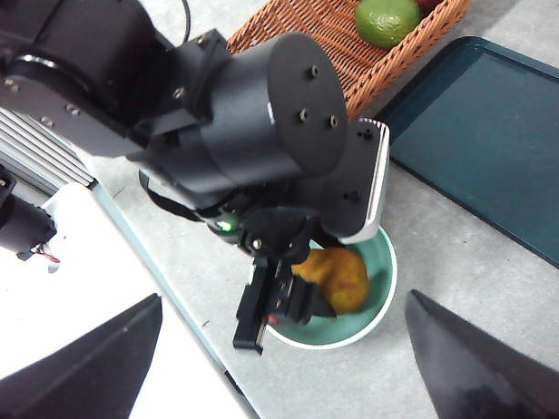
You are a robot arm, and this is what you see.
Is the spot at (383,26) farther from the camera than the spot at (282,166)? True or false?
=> true
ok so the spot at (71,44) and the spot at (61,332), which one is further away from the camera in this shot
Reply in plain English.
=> When the spot at (71,44) and the spot at (61,332) are compared by camera distance, the farther is the spot at (61,332).
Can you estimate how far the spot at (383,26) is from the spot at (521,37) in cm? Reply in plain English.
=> The Euclidean distance from the spot at (521,37) to the spot at (383,26) measures 14.3 cm.
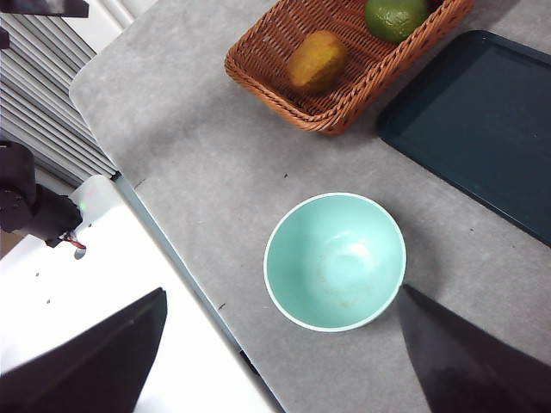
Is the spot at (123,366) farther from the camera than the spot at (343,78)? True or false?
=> false
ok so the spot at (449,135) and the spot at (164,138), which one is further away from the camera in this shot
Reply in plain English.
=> When the spot at (449,135) and the spot at (164,138) are compared by camera distance, the farther is the spot at (164,138).
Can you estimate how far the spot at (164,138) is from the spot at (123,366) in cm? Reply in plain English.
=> The Euclidean distance from the spot at (123,366) to the spot at (164,138) measures 48.5 cm.
